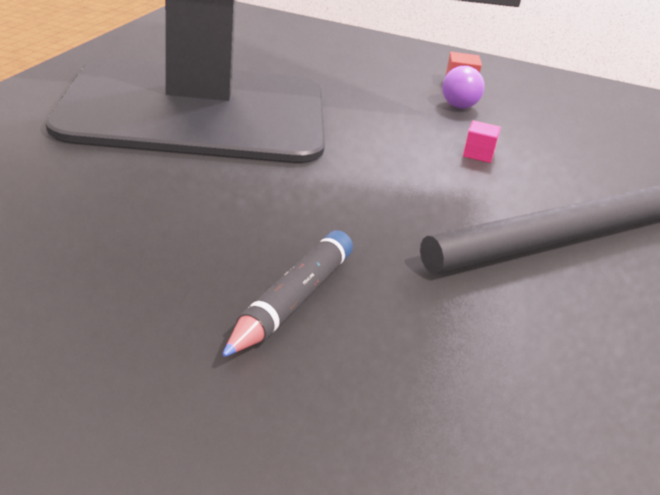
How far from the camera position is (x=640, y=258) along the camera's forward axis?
1.730 feet

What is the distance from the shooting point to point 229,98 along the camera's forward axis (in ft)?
2.155

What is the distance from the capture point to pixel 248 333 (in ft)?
1.276

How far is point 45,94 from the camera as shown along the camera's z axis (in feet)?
2.117

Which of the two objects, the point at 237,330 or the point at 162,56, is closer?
the point at 237,330

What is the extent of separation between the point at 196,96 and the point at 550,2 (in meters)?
0.534

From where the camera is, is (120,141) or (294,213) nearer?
(294,213)

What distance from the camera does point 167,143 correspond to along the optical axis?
576 millimetres

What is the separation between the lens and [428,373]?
1.313 ft

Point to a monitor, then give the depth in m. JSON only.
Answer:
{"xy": [196, 96], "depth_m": 0.651}

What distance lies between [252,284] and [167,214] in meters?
0.095

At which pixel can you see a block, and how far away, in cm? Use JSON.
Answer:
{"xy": [481, 141], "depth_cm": 62.4}

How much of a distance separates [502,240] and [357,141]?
19.5cm

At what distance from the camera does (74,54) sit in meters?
0.733

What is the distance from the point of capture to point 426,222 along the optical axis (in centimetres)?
53.6

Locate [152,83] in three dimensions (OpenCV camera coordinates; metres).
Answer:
(-0.158, -0.146, 0.667)

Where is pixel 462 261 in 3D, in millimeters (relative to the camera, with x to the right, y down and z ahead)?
(84, 9, 474)

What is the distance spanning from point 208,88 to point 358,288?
277mm

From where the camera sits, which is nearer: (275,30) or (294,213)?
(294,213)
